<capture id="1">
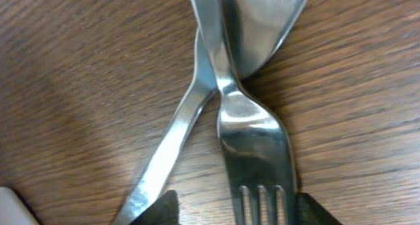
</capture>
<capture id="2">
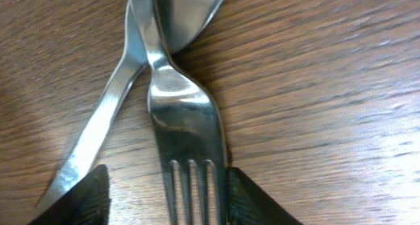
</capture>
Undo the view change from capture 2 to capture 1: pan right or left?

right

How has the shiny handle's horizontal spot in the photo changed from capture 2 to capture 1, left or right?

right

